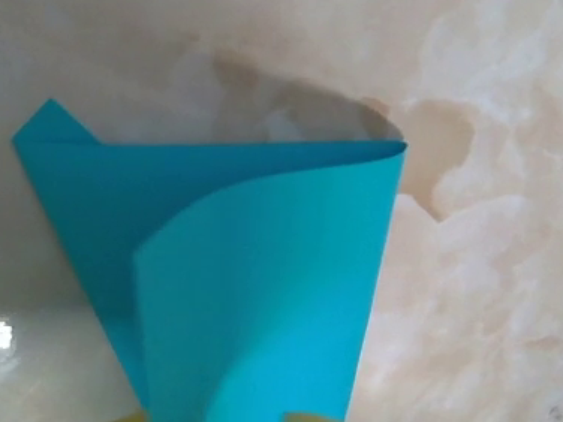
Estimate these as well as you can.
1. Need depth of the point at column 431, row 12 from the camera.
around 5.0 inches
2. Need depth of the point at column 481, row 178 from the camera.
around 6.3 inches
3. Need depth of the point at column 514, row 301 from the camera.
around 7.6 inches
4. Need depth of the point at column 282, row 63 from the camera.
around 4.4 inches
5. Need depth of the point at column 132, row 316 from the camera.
around 4.4 inches
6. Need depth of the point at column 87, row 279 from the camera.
around 4.1 inches
